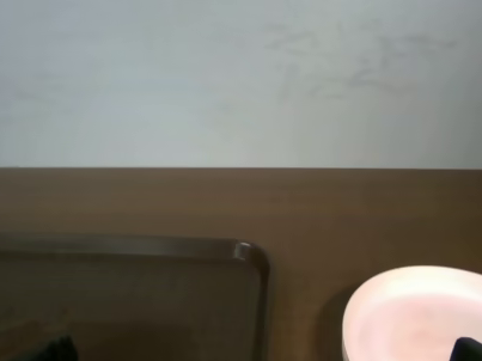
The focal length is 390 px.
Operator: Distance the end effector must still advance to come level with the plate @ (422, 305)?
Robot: roughly 19.9 cm
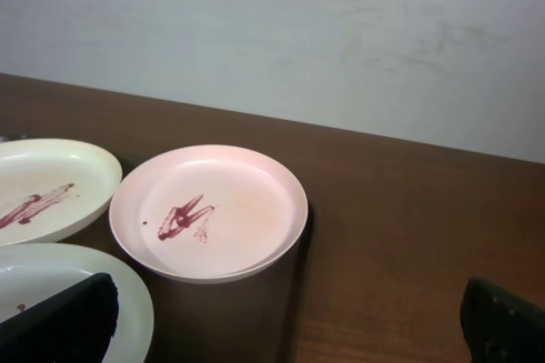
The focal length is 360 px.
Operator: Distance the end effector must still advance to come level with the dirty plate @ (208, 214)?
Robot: roughly 23.8 cm
